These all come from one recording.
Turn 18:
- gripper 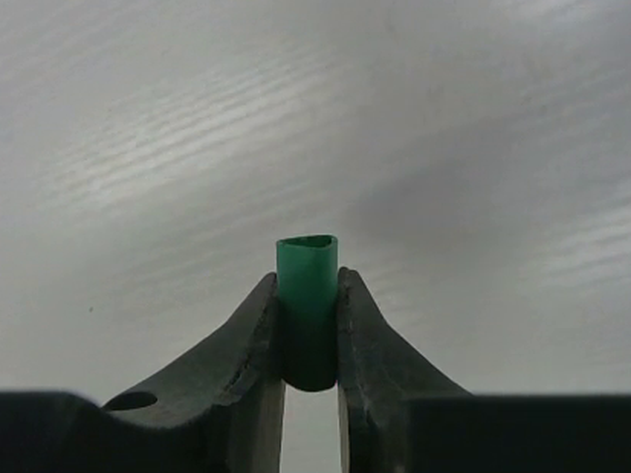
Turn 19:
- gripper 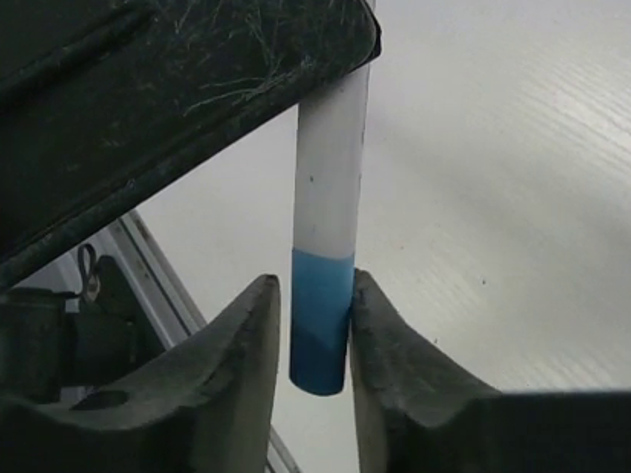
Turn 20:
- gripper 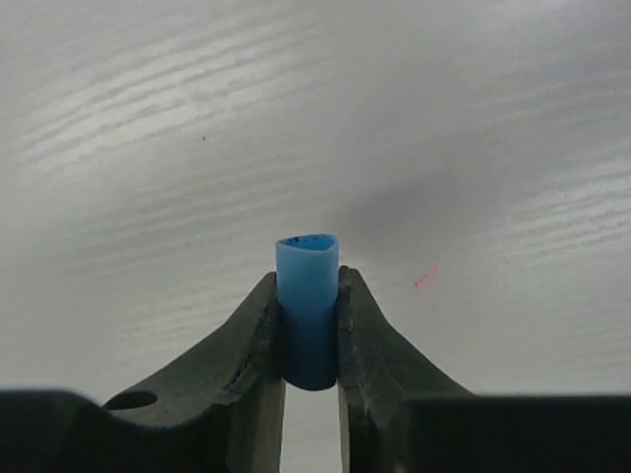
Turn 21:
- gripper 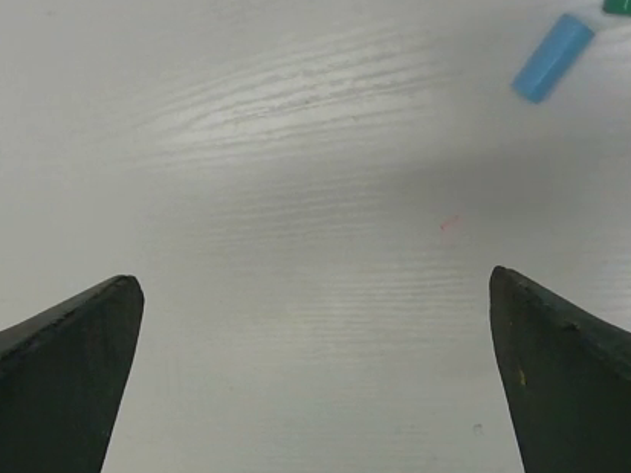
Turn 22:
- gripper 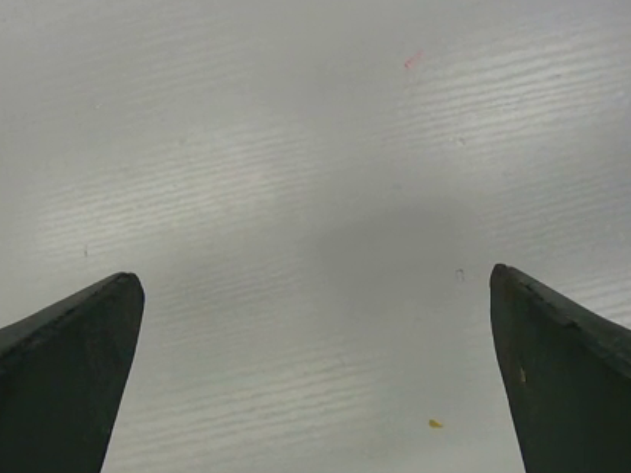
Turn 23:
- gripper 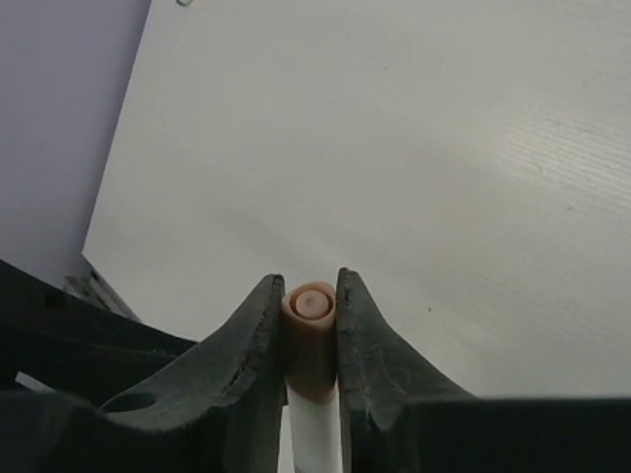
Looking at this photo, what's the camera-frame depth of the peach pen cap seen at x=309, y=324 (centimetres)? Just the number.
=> 12.1
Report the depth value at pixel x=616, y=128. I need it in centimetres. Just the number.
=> 30.4
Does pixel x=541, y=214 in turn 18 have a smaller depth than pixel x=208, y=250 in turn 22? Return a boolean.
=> True
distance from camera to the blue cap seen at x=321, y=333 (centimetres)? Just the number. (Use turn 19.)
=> 11.7
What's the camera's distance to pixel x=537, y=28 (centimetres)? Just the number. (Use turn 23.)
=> 34.1
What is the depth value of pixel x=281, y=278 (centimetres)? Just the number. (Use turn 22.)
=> 26.0
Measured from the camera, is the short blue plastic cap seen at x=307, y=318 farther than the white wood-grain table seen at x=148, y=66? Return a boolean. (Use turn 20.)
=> False
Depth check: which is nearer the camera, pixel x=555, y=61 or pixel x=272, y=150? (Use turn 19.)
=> pixel x=555, y=61
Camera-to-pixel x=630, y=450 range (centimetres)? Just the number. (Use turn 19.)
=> 3.2
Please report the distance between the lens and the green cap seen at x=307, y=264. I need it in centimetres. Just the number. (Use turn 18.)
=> 12.1
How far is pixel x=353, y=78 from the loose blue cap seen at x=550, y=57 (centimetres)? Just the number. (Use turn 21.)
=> 7.3
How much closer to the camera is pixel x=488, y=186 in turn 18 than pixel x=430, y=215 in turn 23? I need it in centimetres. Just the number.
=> 21.9
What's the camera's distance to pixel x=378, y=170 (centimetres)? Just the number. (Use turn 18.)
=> 17.1
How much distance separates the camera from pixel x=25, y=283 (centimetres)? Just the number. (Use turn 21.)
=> 33.2
